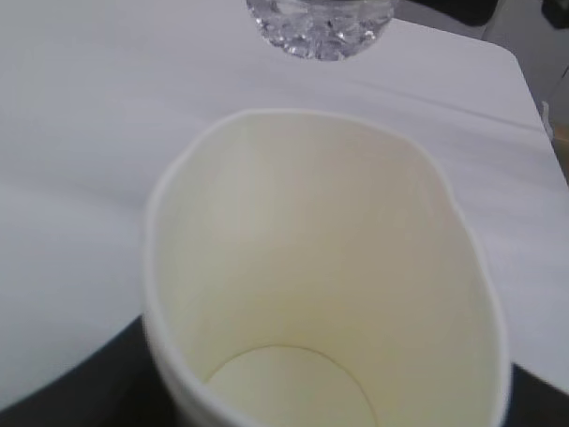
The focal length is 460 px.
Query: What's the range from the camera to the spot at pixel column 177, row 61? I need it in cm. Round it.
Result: 36 cm.
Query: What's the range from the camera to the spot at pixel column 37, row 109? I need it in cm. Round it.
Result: 28 cm.
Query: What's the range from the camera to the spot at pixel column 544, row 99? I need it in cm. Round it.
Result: 178 cm.
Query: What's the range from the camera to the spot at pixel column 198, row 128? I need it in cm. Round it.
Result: 30 cm.
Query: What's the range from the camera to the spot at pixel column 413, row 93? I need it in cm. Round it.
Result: 38 cm.
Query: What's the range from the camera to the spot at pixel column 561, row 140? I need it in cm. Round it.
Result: 192 cm.
